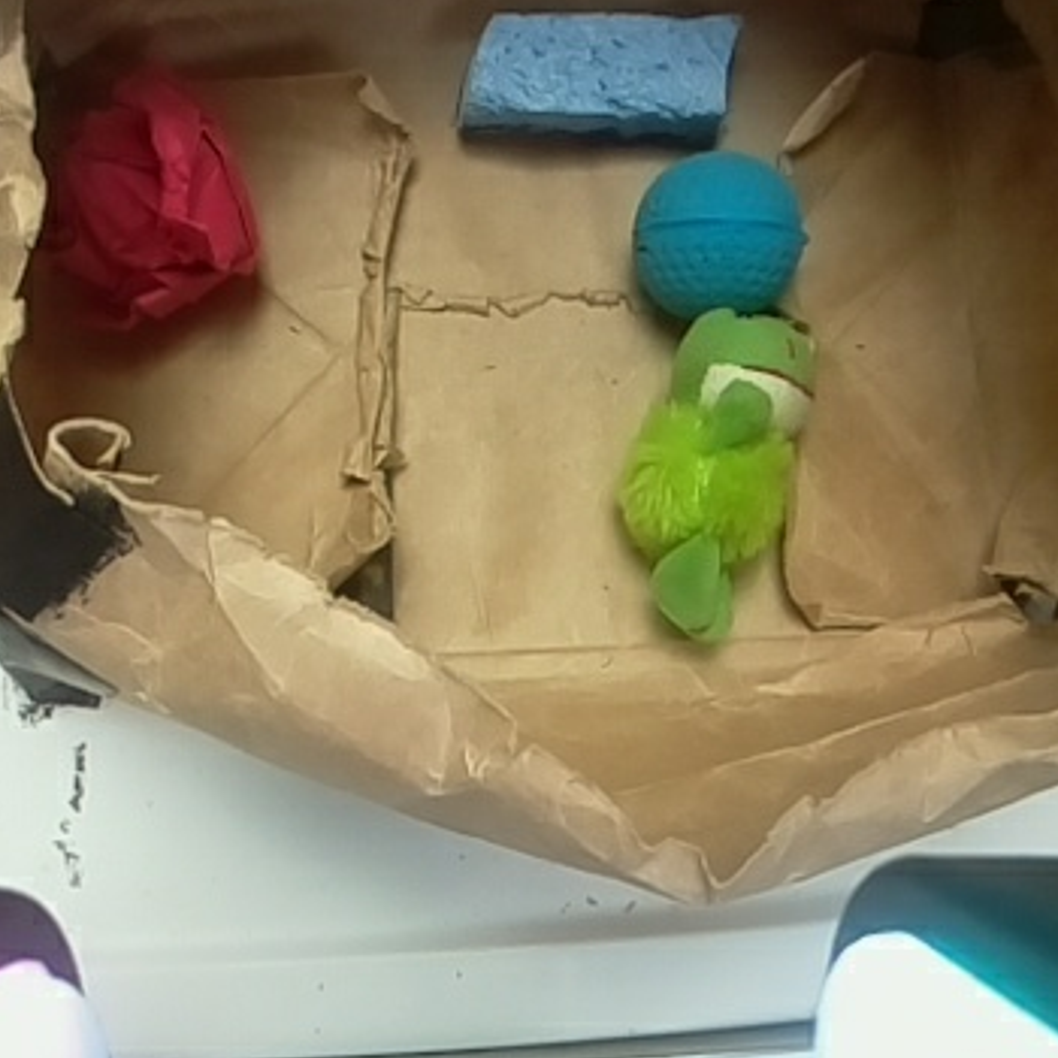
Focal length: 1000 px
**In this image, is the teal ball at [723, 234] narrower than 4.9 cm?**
yes

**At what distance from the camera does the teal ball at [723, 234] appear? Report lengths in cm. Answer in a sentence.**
In this image, the depth of the teal ball at [723, 234] is roughly 22.3 cm.

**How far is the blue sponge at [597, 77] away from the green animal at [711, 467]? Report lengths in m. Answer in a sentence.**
A string stretched from the blue sponge at [597, 77] to the green animal at [711, 467] would measure 0.102 m.

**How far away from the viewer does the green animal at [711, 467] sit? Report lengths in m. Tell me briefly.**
The depth of the green animal at [711, 467] is 0.223 m.

